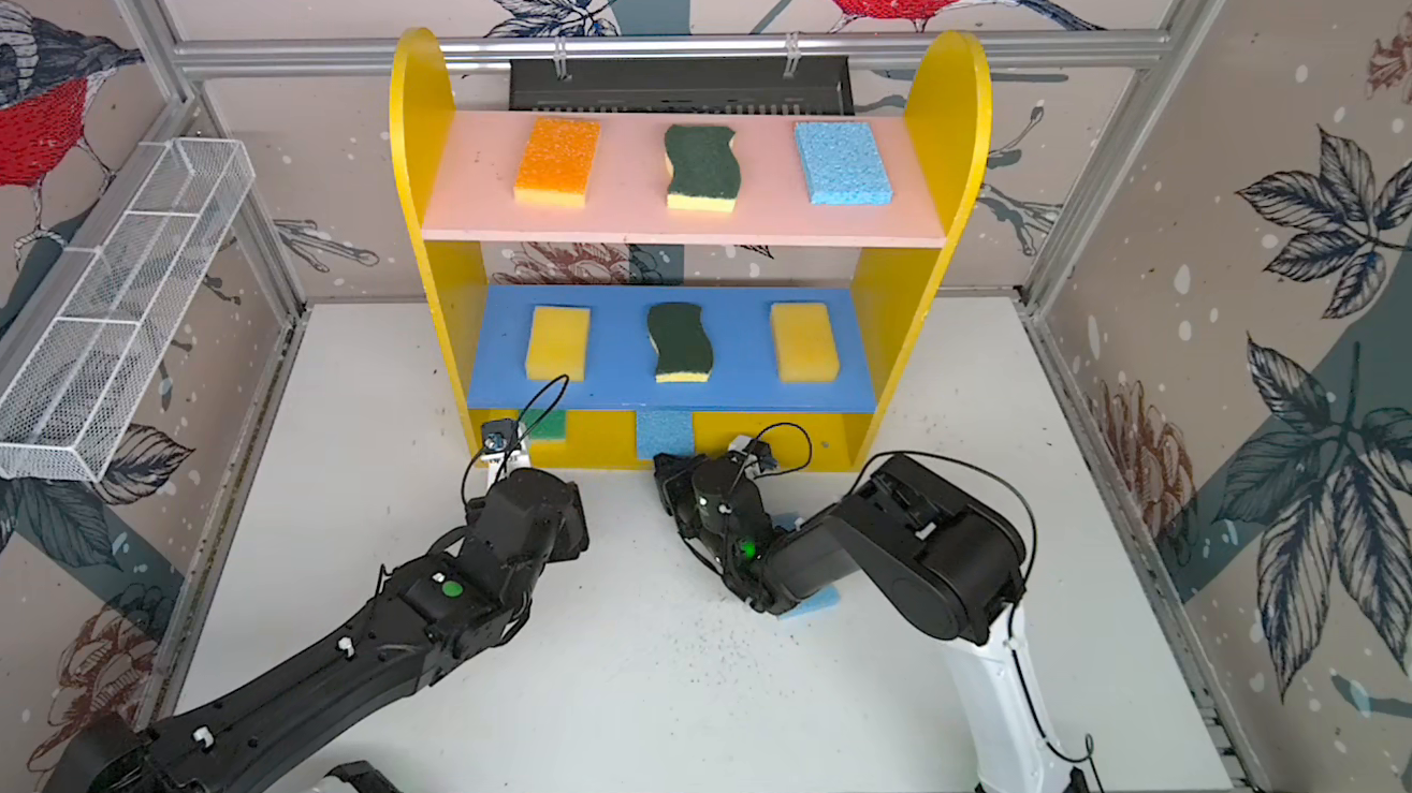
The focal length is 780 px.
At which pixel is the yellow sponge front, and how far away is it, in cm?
(808, 347), 96.2 cm
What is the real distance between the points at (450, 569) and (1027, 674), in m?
0.460
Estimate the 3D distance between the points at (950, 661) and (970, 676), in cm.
1.7
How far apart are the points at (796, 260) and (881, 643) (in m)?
0.597
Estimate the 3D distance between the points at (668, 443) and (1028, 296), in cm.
66.6
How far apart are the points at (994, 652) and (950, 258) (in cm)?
35.5
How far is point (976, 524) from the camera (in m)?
0.597
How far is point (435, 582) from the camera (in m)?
0.597
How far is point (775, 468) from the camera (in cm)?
94.8
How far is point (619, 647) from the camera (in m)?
0.884
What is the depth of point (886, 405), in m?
0.922
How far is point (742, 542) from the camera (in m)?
0.813
